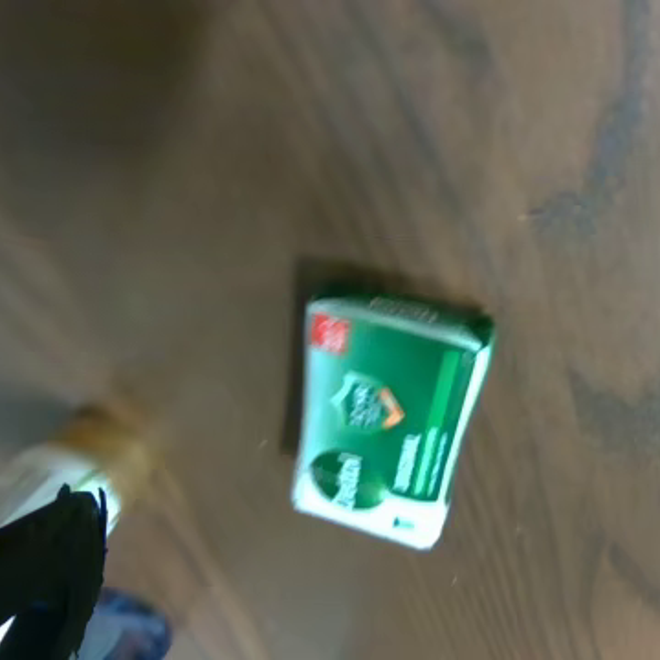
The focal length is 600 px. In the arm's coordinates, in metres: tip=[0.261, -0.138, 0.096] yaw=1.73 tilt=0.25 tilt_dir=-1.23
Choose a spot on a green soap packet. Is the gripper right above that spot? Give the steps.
Green soap packet: pixel (396, 349)
Where the gripper would land: (481, 286)
Error right in the image ≈ -0.021 m
Error up in the image ≈ -0.011 m
Image right, in the arm's axes = (cos(yaw), sin(yaw)) = (cos(1.73), sin(1.73)) = (-0.159, 0.987)
Image up, in the arm's axes = (-sin(yaw), cos(yaw)) = (-0.987, -0.159)
Move = error right · image right + error up · image up = -0.021 · (-0.159, 0.987) + (-0.011) · (-0.987, -0.159) = (0.014, -0.019) m
New position = tip + move = (0.261, -0.138) + (0.014, -0.019) = (0.275, -0.157) m
Length of the move = √(0.014² + (-0.019)²) = 0.024 m
Lined up (within 0.02 m)? 0.024 ≥ 0.02, so no
